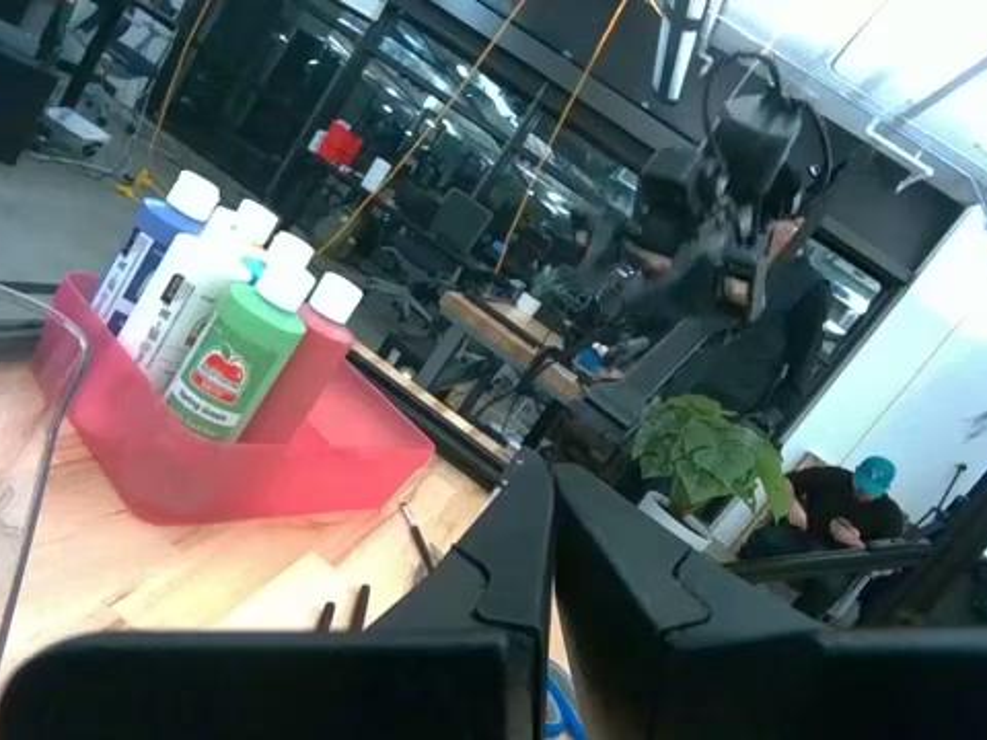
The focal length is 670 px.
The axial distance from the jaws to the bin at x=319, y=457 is 31 cm.
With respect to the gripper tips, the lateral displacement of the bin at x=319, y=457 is 13 cm to the left.
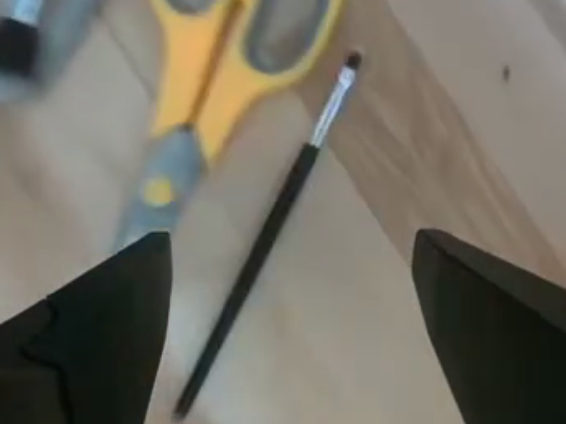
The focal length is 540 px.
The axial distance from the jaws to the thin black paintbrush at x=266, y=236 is 7 cm.
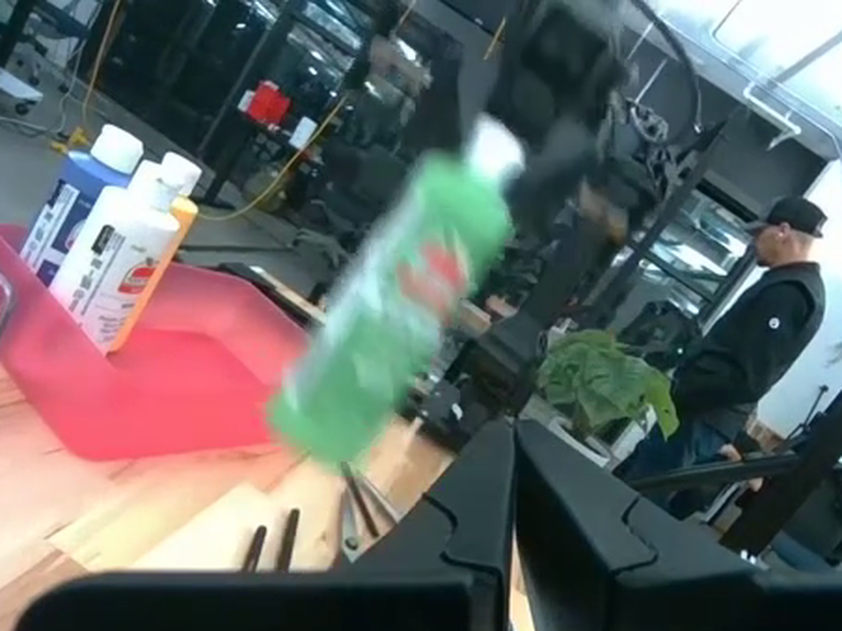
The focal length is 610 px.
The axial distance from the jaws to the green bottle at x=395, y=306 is 15 cm.
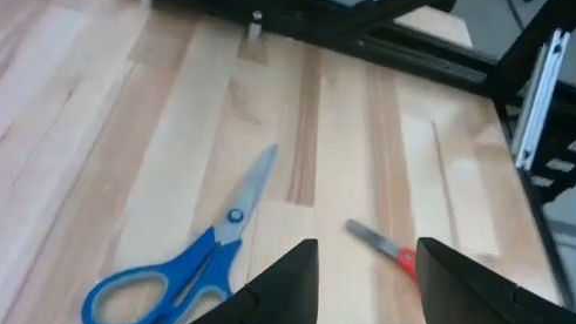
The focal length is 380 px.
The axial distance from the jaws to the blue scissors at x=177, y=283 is 10 cm.
